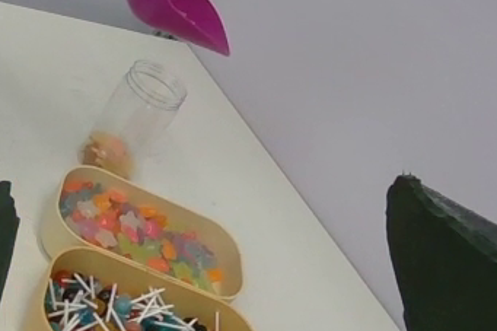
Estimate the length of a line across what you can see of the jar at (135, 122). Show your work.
Actual size ~ 5.9 cm
Endpoints: (107, 104), (157, 136)
Size in pixels = sqrt((157 - 107)**2 + (136 - 104)**2) = 59 px
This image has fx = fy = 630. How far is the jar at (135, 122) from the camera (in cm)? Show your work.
Depth = focal length * actual size / size in pixels = 630 * 5.9 / 59 = 63.0 cm
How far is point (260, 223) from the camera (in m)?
0.76
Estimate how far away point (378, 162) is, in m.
0.79
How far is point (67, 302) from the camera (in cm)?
46.9
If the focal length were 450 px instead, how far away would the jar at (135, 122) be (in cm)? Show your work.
Depth = focal length * actual size / size in pixels = 450 * 5.9 / 59 = 45.0 cm
